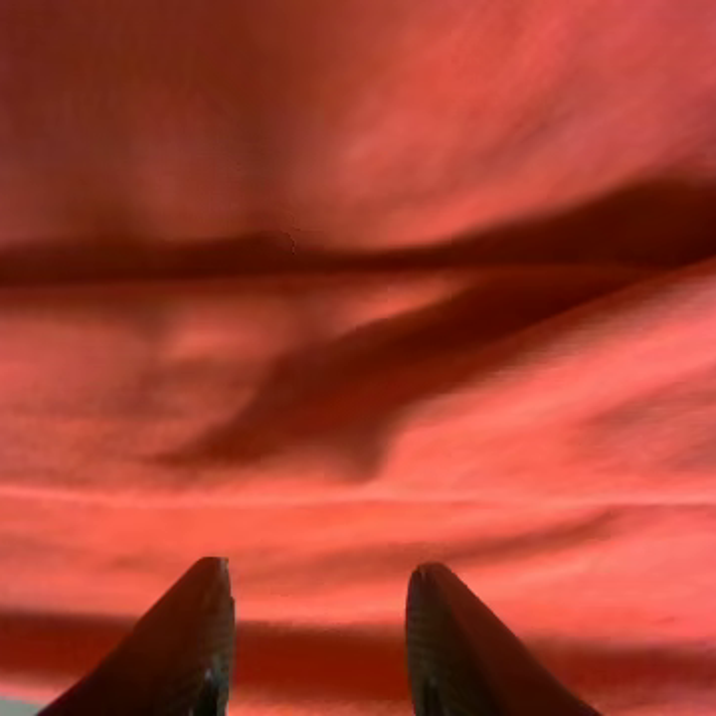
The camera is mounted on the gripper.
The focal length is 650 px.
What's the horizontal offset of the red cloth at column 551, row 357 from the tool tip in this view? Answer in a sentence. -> The left/right displacement of the red cloth at column 551, row 357 relative to the tool tip is 1.6 inches right.
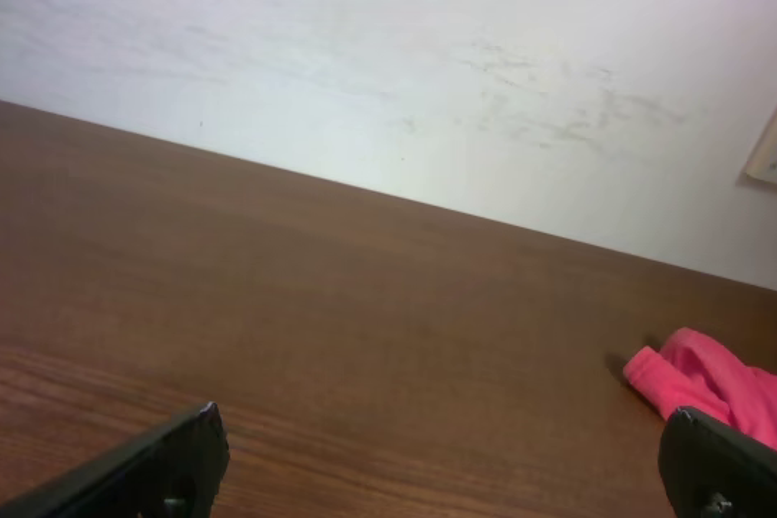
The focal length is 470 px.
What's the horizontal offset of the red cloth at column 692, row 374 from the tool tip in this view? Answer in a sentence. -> The left/right displacement of the red cloth at column 692, row 374 relative to the tool tip is 8.3 inches right.
